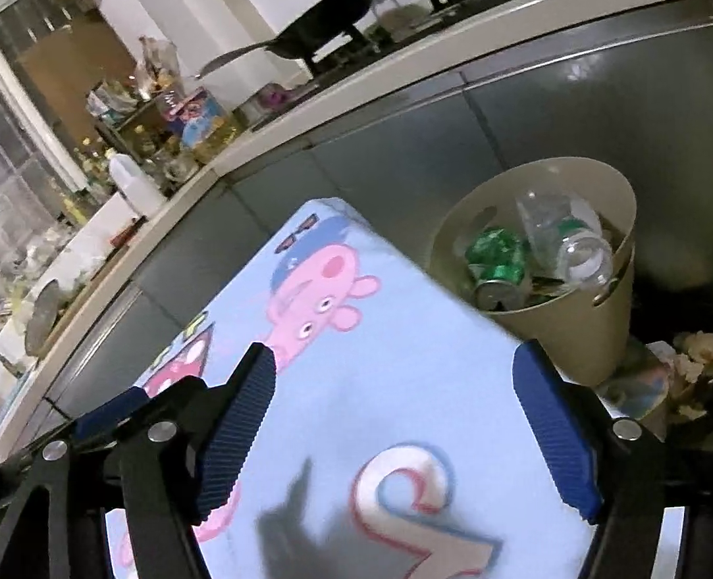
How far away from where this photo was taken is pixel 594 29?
331mm

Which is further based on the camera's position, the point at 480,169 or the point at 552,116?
the point at 480,169

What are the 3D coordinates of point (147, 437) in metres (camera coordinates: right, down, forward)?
(-0.046, 0.033, 0.077)

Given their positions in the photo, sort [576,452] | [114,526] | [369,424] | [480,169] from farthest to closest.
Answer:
[480,169]
[114,526]
[369,424]
[576,452]

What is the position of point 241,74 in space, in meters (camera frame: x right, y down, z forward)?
(-0.448, -0.788, 1.319)

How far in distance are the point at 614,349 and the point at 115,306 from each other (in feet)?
3.317

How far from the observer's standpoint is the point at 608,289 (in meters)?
0.293

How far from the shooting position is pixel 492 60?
44.2cm

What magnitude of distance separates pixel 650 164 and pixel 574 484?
0.528 metres

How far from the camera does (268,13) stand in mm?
1165

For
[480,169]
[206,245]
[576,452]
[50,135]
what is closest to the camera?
[576,452]

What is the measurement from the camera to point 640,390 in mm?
373

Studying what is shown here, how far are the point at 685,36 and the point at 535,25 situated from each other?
0.184m

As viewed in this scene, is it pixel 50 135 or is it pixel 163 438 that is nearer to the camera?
pixel 163 438

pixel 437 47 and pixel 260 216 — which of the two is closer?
pixel 437 47

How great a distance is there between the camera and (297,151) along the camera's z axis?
81.0 centimetres

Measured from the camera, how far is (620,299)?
0.312 metres

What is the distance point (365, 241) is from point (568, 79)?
0.324 m

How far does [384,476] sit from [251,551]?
13.2 cm

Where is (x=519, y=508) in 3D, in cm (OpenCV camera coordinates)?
(8.5, 12.3, 18.6)

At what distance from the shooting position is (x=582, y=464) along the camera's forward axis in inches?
2.66

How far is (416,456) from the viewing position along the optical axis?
0.815 feet

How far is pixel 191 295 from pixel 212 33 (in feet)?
3.216
